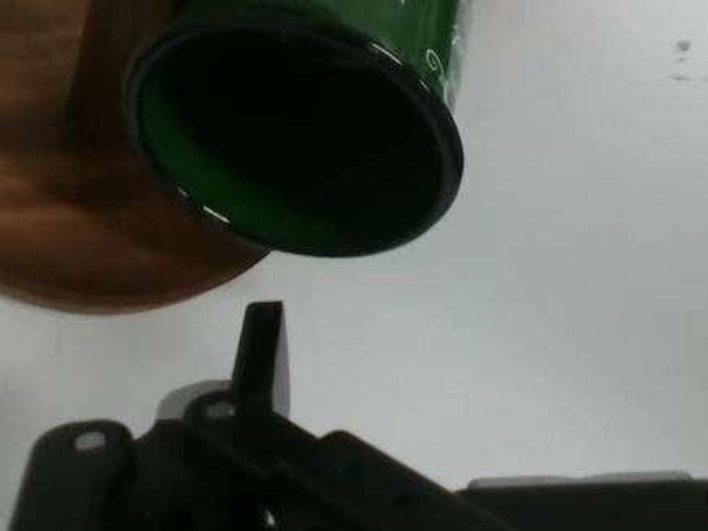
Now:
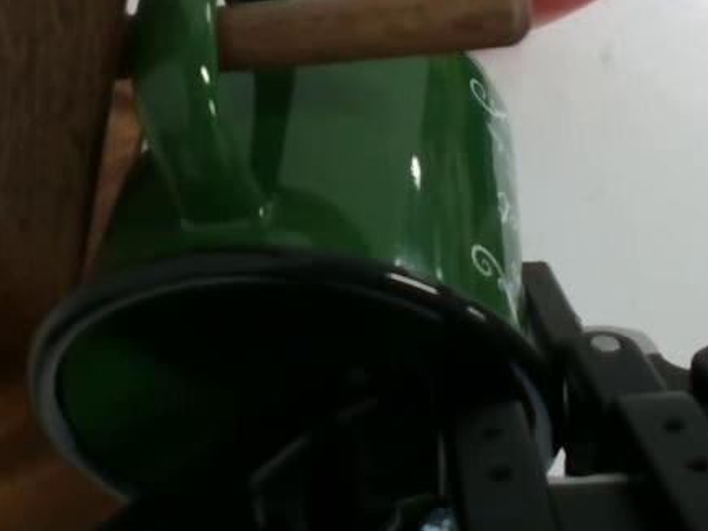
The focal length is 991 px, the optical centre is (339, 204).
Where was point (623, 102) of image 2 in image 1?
[579, 25]
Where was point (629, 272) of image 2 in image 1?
[567, 151]
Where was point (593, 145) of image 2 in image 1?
[551, 53]
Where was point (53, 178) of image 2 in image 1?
out of view
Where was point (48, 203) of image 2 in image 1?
out of view
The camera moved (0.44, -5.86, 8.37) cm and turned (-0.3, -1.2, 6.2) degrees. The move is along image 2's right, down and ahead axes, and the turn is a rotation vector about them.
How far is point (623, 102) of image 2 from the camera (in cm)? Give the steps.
Match in image 1: (579, 25)
Lens distortion: small
Without the rotation = (579, 25) rotated by (0.3, 1.2, -6.2) degrees = (580, -7)
Disparity in y = -7 − 102 = -109 px
Pixels from centre = -7 − 204 = -211 px
Depth = (focal length × move down − pixels from centre × move ahead) ÷ disparity = (991 × (-5.86) − (-211) × 8.37) ÷ (-109) = (-5807.26 − (-1766.07)) ÷ (-109) = -4041.19 ÷ (-109) = 37.1 cm
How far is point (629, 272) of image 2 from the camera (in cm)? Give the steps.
Match in image 1: (567, 151)
Lens distortion: small
Without the rotation = (567, 151) rotated by (0.3, 1.2, -6.2) degrees = (582, 120)
Disparity in y = 120 − 272 = -152 px
Pixels from centre = 120 − 204 = -84 px
Depth = (focal length × move down − pixels from centre × move ahead) ÷ disparity = (991 × (-5.86) − (-84) × 8.37) ÷ (-152) = (-5807.26 − (-703.08)) ÷ (-152) = -5104.18 ÷ (-152) = 33.6 cm
